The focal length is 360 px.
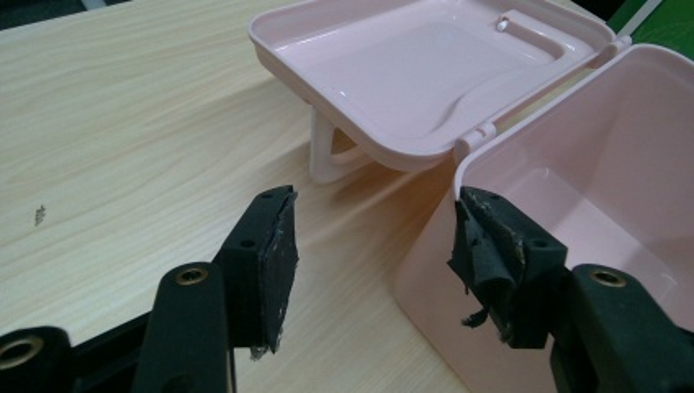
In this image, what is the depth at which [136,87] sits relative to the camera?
1.046 feet

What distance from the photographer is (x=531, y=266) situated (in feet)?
0.239

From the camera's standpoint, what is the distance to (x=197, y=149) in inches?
11.46

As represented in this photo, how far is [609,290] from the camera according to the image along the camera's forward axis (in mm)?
64

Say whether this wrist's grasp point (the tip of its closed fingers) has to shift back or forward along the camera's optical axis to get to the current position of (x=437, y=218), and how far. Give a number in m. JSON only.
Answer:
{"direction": "forward", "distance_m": 0.059}

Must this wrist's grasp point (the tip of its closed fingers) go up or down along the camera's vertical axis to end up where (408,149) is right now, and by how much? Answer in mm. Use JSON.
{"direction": "up", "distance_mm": 30}

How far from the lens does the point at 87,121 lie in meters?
0.291

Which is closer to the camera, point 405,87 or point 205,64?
point 405,87

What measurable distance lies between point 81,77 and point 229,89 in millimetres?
130

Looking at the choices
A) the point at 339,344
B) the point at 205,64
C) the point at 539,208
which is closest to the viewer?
the point at 339,344

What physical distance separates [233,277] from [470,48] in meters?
0.260

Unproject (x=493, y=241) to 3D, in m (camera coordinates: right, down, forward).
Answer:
(0.036, 0.011, 0.087)

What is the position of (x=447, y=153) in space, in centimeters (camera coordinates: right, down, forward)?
(4.8, -2.1, 17.0)

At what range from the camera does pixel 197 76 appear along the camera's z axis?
337 mm

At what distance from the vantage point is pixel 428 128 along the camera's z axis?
20.4cm

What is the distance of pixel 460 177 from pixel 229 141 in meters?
0.218

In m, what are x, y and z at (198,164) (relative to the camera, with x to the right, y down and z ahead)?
(-0.118, -0.026, 0.283)

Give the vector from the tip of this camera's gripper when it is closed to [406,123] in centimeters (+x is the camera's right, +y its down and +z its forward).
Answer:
(2.5, -5.0, 9.3)

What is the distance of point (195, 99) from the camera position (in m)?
0.320

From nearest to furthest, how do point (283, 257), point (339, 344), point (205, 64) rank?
point (283, 257) < point (339, 344) < point (205, 64)

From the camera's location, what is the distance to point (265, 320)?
0.074 m

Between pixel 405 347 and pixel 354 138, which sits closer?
pixel 354 138

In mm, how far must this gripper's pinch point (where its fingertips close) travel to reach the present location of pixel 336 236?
156

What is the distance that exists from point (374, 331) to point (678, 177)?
0.802ft

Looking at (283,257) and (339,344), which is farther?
(339,344)

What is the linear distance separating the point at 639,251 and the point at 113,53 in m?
0.503

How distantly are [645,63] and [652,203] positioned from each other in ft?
0.360
